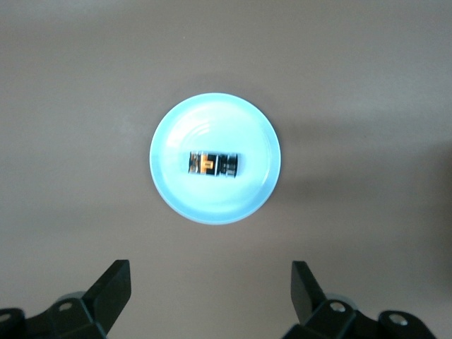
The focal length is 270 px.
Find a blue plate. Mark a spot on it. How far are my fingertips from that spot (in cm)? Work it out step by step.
Where the fingertips would meet: at (211, 276), depth: about 16.4 cm
Blue plate: at (215, 123), depth: about 39.0 cm
Ahead = object depth - fingertip depth = 39.0 - 16.4 = 22.6 cm
Right of the fingertips: about -0.7 cm
Down from the fingertips: about -13.2 cm
Straight-line distance = sqrt(ahead^2 + right^2 + down^2) = sqrt(22.6^2 + (-0.7)^2 + (-13.2)^2) = 26.2 cm
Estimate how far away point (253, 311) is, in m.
0.438
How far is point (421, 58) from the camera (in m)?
0.376
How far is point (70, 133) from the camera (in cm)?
40.3
